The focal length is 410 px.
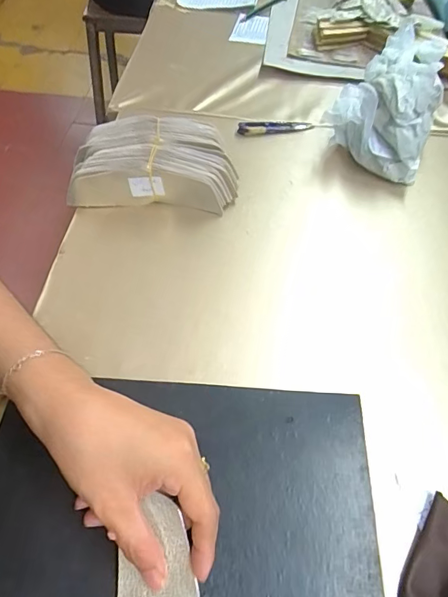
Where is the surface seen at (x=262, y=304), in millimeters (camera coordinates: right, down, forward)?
(37, 5, 388)

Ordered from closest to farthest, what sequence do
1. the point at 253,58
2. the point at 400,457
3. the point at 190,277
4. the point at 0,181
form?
the point at 400,457 < the point at 190,277 < the point at 253,58 < the point at 0,181

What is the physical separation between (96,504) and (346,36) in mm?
745

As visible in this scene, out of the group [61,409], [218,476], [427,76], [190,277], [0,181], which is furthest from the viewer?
[0,181]

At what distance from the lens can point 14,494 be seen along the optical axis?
27.2 cm

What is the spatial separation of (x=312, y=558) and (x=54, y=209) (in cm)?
156.1

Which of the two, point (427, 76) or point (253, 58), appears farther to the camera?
point (253, 58)

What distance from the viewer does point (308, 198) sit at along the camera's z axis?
0.467 meters

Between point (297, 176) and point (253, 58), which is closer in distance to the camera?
point (297, 176)

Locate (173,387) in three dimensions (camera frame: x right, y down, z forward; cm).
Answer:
(-3.9, 7.0, 31.6)

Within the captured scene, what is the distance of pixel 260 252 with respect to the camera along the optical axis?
0.425 metres

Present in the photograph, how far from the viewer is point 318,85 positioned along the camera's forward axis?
24.02 inches

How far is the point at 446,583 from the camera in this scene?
10.11 inches

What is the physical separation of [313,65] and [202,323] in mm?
485

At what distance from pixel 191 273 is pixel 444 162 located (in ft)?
1.200

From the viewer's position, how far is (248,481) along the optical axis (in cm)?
28.0

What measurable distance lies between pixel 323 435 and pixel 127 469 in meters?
0.146

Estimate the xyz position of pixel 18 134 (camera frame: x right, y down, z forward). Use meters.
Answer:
(-0.828, -0.660, 1.650)

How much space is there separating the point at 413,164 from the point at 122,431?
1.391 ft

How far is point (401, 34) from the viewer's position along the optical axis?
1.564 ft

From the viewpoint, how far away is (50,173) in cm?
160.0

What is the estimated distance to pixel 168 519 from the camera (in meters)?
0.247
